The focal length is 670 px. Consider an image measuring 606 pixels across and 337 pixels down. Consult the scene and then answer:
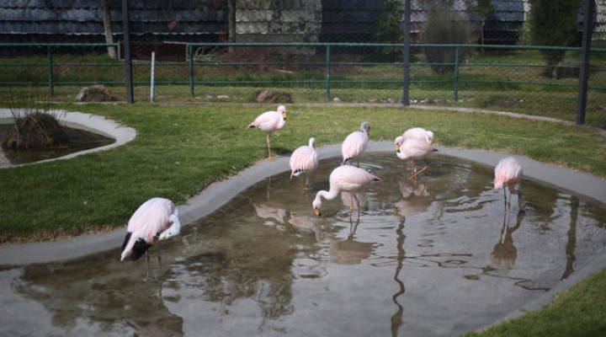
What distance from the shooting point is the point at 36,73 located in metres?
20.7

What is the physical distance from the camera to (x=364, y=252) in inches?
270

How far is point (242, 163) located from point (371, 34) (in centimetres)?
1508

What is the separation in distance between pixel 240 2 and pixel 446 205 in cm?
1645

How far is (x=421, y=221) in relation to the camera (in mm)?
7824

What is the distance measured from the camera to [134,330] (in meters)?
5.09

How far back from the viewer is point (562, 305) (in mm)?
5203

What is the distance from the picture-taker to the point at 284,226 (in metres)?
7.73

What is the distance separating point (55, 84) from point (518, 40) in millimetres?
16844

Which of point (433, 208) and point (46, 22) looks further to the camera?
point (46, 22)

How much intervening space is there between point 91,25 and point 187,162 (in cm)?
1489

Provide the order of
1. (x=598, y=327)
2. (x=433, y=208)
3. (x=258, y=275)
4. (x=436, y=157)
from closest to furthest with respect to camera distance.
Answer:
1. (x=598, y=327)
2. (x=258, y=275)
3. (x=433, y=208)
4. (x=436, y=157)

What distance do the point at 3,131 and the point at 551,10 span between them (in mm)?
16463

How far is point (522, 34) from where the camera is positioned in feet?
82.8

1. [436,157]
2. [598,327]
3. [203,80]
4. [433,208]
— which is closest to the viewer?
[598,327]

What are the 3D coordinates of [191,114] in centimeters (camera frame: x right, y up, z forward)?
(-253, 123, 1516)

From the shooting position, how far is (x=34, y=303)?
5.51m

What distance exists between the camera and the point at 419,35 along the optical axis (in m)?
24.1

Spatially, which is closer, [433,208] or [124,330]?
[124,330]

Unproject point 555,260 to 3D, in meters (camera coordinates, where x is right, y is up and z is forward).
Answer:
(2.47, -0.90, 6.53)

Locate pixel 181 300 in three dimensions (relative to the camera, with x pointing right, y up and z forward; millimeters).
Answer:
(-1027, -1113, 5641)

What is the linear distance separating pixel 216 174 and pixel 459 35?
14603 millimetres

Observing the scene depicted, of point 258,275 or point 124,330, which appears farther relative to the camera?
point 258,275
